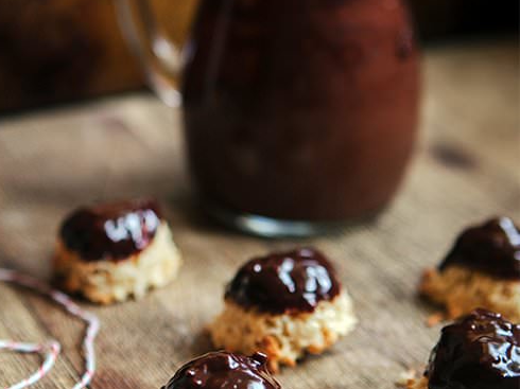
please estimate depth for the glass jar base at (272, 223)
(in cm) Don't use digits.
fifty-eight centimetres
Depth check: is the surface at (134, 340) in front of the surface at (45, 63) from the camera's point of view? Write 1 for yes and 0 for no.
1
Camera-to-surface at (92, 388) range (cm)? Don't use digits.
forty-eight centimetres
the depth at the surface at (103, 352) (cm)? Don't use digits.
fifty centimetres
